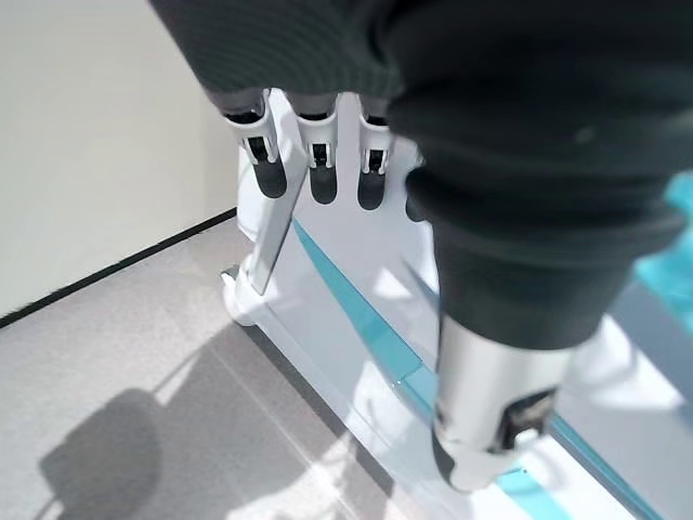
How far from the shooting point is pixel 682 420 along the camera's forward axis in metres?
0.153

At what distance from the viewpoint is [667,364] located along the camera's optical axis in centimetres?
14.5

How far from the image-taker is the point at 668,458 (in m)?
0.167

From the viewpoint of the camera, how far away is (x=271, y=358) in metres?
0.619

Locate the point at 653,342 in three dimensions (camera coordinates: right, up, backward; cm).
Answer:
(13.5, -2.5, -14.4)

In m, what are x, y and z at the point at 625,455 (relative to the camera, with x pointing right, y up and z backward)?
(0.156, -0.094, -0.182)

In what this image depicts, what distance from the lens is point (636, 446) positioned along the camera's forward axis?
0.176m

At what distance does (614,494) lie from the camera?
201 mm

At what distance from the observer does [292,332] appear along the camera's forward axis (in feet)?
1.325

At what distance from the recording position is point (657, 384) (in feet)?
0.499

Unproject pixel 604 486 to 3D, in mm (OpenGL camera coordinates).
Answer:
(161, -123, -203)

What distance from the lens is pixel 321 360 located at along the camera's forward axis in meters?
0.390
